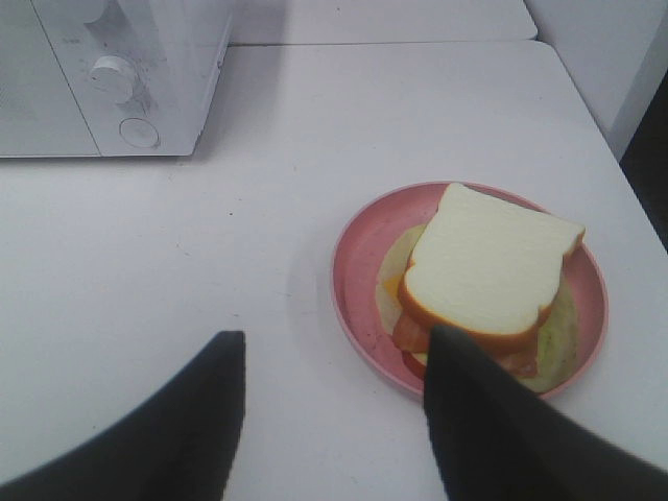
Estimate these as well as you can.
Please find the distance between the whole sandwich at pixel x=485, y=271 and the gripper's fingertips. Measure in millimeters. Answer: 274 millimetres
